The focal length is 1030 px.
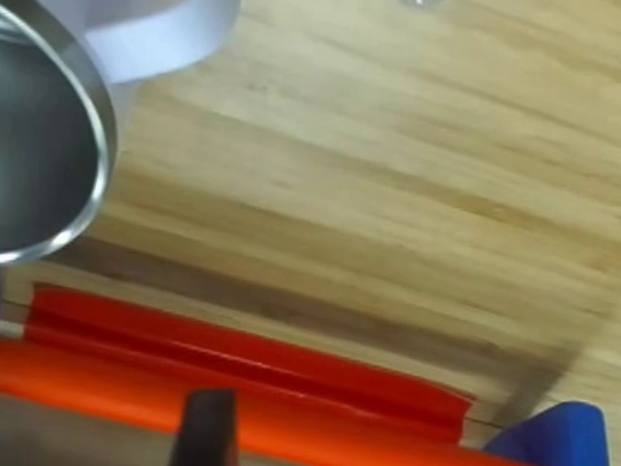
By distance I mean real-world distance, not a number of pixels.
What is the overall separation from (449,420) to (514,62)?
19.6 centimetres

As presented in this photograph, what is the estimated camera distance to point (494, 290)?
0.418m

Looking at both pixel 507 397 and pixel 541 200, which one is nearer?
pixel 541 200

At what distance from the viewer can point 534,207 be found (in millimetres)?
383

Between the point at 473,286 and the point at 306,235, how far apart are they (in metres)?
0.072

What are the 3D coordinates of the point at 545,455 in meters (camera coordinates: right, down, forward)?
(0.097, 0.092, 0.421)

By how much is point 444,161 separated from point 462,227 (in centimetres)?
3.6

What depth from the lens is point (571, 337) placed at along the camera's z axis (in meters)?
0.437

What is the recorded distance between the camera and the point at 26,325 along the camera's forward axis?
0.445 metres

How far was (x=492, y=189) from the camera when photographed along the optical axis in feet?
1.237

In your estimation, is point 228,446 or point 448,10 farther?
point 448,10

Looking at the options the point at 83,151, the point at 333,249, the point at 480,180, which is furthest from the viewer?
the point at 333,249

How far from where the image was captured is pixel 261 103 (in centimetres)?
35.6

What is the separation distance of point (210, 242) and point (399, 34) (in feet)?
0.413

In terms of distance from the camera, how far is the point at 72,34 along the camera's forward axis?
22.5cm

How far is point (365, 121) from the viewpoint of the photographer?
0.358m

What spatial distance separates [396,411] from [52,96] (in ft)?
0.861

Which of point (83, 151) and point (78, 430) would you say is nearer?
point (83, 151)

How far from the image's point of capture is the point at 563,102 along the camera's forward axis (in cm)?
34.5

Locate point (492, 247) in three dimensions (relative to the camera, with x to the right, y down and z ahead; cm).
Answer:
(7.1, 0.6, 40.0)

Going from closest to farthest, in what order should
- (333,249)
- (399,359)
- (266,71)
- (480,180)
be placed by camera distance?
(266,71) < (480,180) < (333,249) < (399,359)

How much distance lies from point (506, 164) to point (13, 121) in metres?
0.181

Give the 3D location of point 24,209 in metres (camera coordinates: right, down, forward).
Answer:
(-0.072, -0.006, 0.263)
